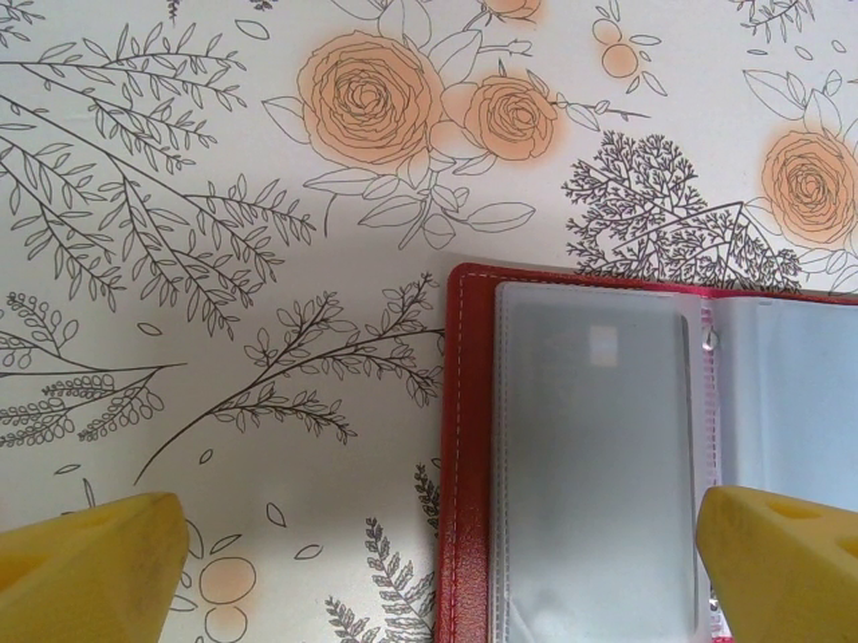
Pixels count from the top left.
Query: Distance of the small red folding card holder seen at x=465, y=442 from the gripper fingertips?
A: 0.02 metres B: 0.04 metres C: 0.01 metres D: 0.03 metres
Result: B
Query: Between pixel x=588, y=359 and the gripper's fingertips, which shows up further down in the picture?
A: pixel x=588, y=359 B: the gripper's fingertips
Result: B
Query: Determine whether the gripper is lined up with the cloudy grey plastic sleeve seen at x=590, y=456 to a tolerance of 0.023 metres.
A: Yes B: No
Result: B
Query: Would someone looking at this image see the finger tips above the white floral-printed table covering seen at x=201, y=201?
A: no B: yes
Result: A
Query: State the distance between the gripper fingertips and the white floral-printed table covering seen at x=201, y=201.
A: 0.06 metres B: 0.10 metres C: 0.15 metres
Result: B
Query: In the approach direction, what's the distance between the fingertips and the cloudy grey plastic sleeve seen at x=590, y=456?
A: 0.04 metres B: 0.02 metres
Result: A
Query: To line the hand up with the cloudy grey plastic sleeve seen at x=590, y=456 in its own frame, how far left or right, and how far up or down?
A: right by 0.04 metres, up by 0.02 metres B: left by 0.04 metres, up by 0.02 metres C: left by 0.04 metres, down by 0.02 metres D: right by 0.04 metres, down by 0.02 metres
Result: D
